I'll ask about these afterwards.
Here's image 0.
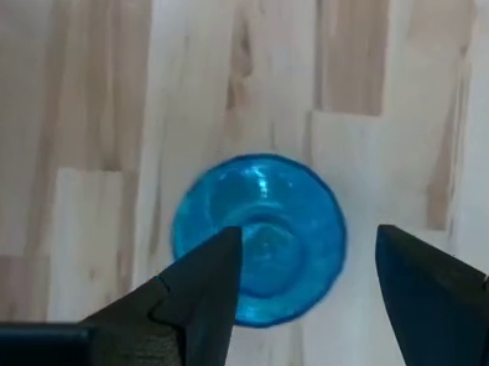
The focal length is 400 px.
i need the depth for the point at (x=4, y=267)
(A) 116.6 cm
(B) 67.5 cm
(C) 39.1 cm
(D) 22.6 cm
D
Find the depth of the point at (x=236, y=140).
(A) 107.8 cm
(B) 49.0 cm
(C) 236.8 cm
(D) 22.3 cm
D
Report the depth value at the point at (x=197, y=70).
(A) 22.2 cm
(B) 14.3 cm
A
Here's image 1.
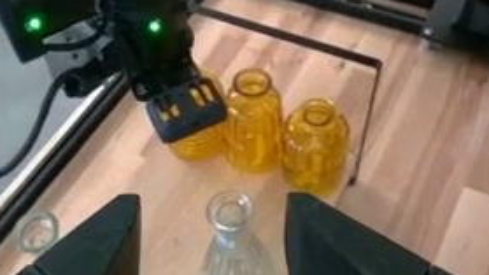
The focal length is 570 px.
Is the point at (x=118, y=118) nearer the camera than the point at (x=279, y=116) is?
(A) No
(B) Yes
A
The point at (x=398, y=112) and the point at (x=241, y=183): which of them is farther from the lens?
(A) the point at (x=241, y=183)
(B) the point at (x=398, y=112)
B
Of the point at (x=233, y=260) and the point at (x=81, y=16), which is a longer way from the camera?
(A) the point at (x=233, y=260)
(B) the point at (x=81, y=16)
A
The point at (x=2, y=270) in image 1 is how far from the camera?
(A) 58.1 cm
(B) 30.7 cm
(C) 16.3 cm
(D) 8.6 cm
A
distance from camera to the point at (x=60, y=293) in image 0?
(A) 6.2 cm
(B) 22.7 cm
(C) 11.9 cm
B
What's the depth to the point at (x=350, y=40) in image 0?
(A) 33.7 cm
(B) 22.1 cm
B
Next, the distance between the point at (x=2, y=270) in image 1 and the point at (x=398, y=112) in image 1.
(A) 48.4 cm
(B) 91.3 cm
A
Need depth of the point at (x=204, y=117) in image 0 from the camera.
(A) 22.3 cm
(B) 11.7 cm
A
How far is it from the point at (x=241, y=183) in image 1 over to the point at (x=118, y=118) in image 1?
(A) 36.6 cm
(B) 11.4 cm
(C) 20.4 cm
C
